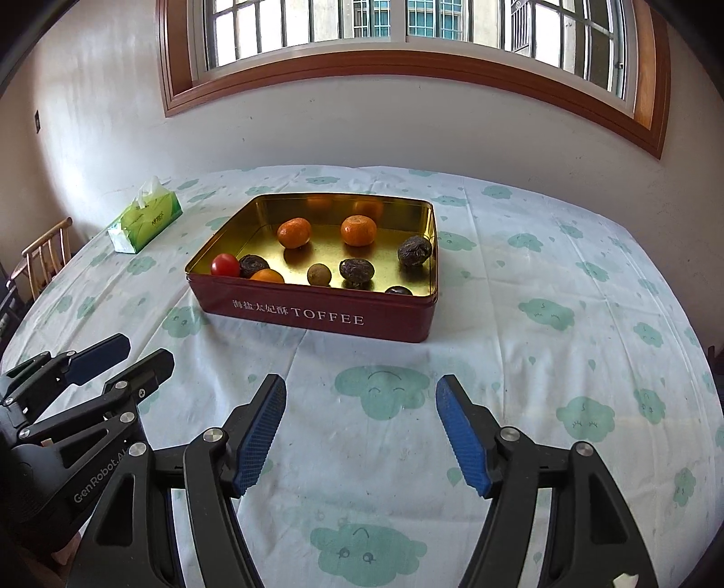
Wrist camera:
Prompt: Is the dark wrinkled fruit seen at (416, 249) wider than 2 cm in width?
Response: yes

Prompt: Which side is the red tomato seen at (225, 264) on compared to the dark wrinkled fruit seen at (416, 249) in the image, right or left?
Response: left

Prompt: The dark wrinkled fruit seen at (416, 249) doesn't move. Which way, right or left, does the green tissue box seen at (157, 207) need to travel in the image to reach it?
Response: right

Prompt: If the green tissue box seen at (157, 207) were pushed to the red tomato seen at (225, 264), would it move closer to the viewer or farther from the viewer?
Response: closer

